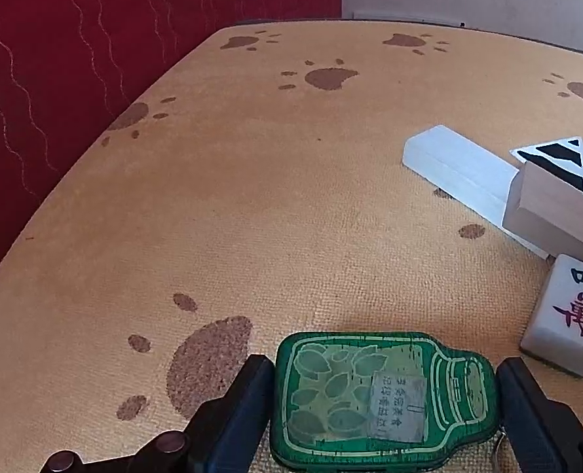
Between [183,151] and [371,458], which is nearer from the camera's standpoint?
[371,458]

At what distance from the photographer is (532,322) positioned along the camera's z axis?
114 mm

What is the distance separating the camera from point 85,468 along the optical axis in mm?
74

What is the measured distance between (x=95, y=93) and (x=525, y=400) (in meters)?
0.32

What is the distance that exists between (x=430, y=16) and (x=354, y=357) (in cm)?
149.2

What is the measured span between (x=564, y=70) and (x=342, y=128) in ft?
0.81

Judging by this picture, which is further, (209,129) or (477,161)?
(209,129)

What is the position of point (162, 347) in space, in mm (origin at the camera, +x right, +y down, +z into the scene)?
(-51, 41, 144)

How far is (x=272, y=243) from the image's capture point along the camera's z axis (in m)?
0.17

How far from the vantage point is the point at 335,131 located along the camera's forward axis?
0.23 metres

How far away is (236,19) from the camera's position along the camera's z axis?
500mm

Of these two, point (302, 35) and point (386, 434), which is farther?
point (302, 35)

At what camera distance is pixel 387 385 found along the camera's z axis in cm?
10.0

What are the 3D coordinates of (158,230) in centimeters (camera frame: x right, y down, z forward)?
(-6.5, -0.3, 19.0)

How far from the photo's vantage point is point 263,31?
40.4 cm

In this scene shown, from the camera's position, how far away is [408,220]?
6.89 inches

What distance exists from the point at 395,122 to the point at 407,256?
109mm

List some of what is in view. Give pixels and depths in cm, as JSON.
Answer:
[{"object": "green bottle-shaped key tag", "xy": [376, 402], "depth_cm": 9.7}]
